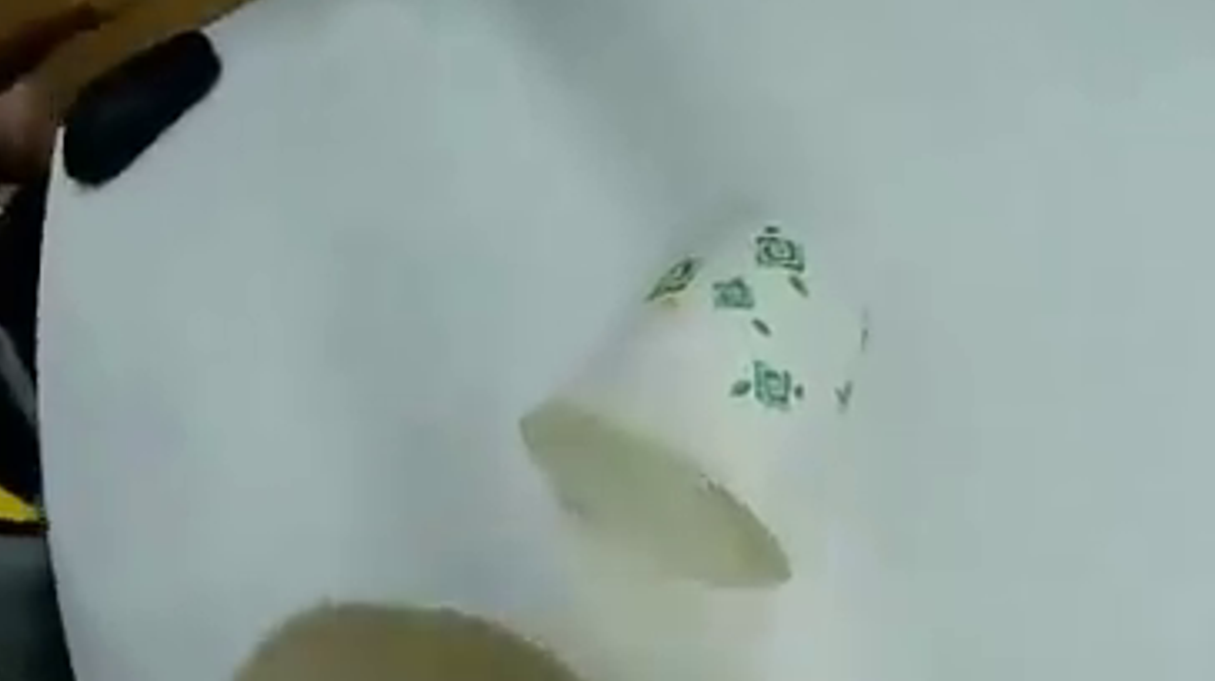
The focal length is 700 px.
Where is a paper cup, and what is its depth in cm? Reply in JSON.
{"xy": [689, 445], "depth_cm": 13.7}
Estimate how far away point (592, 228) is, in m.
0.234
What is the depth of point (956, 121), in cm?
25.2
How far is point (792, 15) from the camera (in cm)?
27.3
